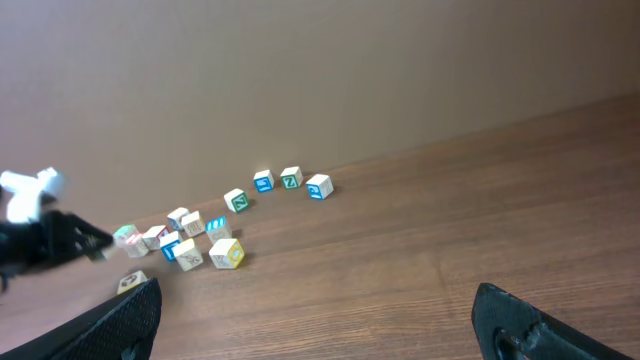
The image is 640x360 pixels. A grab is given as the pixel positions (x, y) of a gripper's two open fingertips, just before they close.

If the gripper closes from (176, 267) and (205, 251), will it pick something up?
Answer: Yes

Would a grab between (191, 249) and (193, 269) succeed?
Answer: Yes

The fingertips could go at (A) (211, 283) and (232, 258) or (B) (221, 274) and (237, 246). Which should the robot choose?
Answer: B

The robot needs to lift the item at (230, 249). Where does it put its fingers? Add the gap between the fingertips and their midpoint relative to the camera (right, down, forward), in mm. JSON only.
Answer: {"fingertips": [[221, 277], [252, 244]], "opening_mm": 66, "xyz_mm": [-108, 110, 441]}

